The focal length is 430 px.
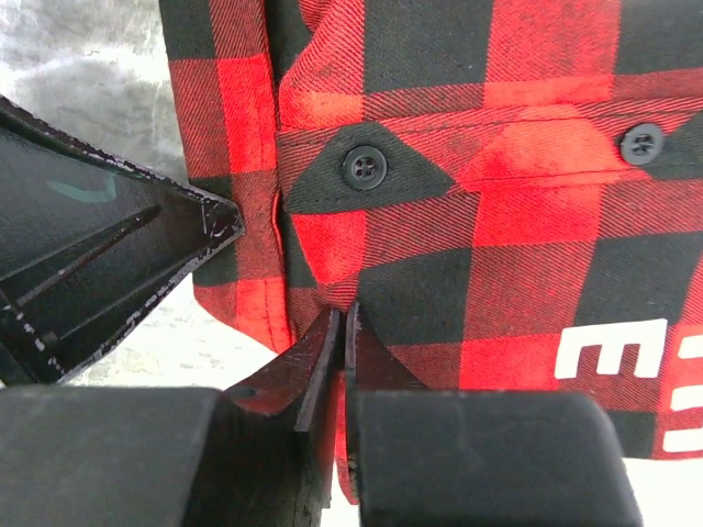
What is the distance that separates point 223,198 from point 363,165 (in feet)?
0.181

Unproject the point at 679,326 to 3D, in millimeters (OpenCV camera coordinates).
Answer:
(117, 24, 156)

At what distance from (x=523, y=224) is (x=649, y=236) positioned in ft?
0.144

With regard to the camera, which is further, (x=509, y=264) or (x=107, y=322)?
(x=509, y=264)

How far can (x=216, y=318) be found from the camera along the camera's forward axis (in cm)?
17.0

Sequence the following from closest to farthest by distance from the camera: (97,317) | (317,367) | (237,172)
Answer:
(317,367)
(97,317)
(237,172)

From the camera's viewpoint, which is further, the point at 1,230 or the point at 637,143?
the point at 637,143

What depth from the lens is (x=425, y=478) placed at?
3.0 centimetres

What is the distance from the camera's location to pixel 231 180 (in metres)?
0.158

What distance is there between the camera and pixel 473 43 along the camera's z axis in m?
0.119

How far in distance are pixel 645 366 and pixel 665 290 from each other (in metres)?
0.032

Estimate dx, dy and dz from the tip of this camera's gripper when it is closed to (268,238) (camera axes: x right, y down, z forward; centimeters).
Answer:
(-2.8, -2.7, 1.0)

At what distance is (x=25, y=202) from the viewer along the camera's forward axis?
0.332ft

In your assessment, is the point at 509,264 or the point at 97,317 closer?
the point at 97,317

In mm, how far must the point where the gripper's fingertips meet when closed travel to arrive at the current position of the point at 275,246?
37

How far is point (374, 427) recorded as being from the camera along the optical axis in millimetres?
32

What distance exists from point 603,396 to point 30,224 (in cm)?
19.6

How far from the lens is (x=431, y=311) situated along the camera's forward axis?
0.151 m

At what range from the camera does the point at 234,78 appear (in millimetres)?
147

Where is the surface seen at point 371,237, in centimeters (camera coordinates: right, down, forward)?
(0.4, -0.8, 13.9)

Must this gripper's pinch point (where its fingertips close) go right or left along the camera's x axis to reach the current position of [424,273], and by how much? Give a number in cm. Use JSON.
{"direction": "right", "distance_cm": 2.7}

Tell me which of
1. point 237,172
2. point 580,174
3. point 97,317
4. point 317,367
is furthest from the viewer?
point 237,172

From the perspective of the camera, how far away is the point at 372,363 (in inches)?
3.64

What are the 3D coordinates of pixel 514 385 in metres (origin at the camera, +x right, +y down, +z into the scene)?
(0.059, 0.047, 0.164)

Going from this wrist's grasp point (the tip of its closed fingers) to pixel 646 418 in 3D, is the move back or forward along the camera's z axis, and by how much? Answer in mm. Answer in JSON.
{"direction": "forward", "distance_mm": 21}

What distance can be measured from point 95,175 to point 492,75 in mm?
114

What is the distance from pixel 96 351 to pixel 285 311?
6.7 centimetres
